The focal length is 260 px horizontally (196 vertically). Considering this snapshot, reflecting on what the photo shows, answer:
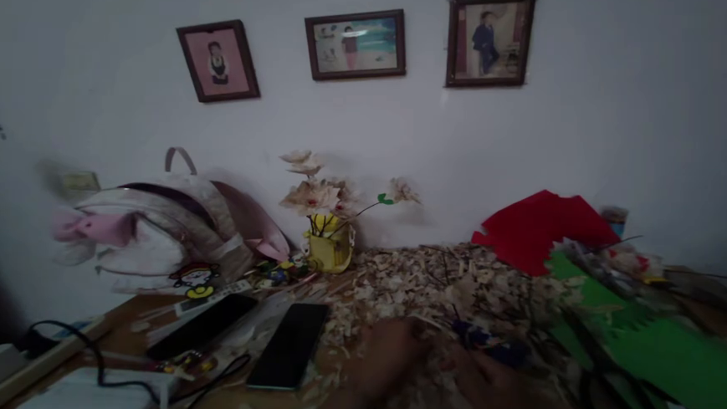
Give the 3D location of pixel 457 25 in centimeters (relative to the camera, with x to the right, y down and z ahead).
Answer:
(18.0, -46.0, 43.6)

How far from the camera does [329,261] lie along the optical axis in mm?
625

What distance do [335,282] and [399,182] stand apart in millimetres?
326

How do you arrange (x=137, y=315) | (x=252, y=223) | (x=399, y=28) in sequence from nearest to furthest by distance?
(x=399, y=28), (x=137, y=315), (x=252, y=223)

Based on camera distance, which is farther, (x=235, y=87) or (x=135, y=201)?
(x=235, y=87)

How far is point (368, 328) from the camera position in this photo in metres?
0.442

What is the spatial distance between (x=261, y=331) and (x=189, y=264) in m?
0.204

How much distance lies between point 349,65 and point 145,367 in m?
0.729

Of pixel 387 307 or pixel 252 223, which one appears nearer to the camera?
pixel 387 307

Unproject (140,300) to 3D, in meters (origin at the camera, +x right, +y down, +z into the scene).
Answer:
(-0.424, 0.239, 0.577)

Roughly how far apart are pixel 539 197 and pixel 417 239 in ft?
1.046

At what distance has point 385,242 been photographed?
71.3 cm

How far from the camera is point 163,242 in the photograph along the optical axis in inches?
18.55

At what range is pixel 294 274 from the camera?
1.985ft

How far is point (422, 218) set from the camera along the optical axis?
66.1 centimetres

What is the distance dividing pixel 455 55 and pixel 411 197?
38.9 cm

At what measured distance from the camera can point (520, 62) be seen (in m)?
0.443

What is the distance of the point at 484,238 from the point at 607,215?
274 millimetres

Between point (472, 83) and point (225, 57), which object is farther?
point (225, 57)

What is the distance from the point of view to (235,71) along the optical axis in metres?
0.567

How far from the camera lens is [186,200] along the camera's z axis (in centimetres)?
59.7

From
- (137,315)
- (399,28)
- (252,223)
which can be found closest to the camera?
(399,28)

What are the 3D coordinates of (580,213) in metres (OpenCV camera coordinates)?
(0.500, 0.027, 0.568)
